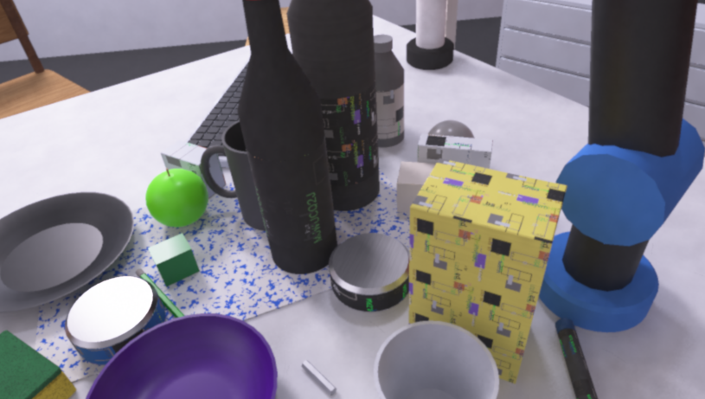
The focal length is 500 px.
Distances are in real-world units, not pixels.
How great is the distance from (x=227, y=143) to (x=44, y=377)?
28.4 cm

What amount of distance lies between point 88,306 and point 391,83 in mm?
440

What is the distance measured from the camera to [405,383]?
1.361 ft

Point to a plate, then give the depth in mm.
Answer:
(54, 247), 595 mm

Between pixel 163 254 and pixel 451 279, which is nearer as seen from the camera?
pixel 451 279

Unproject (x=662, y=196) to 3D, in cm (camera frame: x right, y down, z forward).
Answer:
(22.1, -0.2, 35.4)

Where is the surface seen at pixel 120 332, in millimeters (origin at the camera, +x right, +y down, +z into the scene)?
(-211, 121, 453)

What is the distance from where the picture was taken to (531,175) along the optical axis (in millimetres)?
652

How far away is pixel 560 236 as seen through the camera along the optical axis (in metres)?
0.513

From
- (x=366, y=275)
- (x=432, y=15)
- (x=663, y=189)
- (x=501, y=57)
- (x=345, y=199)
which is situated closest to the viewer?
(x=663, y=189)

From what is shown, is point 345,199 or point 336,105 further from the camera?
point 345,199

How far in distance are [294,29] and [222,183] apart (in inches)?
10.16

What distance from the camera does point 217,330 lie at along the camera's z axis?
46.8 centimetres

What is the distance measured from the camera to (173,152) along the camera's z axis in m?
0.646

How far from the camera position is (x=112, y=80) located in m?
2.570

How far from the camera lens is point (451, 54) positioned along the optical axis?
0.908 meters

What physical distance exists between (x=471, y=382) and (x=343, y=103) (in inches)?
11.71

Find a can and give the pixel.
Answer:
[112, 317]

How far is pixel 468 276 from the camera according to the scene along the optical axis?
0.375 metres
